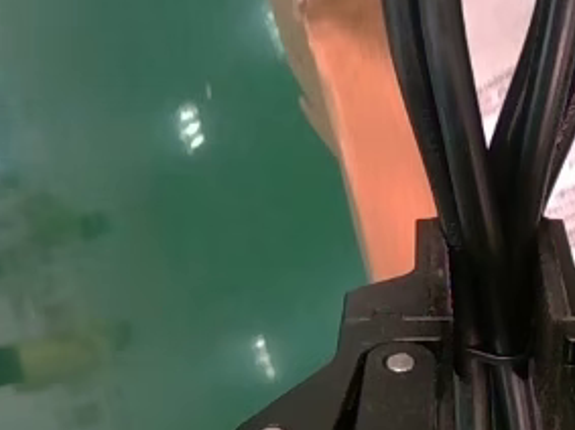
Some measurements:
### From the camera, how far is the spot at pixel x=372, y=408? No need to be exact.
approx. 0.11 m

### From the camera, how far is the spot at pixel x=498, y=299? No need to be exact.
approx. 0.14 m

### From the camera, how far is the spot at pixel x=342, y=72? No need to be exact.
approx. 0.28 m

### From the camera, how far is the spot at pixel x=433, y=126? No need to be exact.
approx. 0.15 m

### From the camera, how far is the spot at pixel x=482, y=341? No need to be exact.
approx. 0.15 m

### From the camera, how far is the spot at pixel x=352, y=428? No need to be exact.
approx. 0.11 m

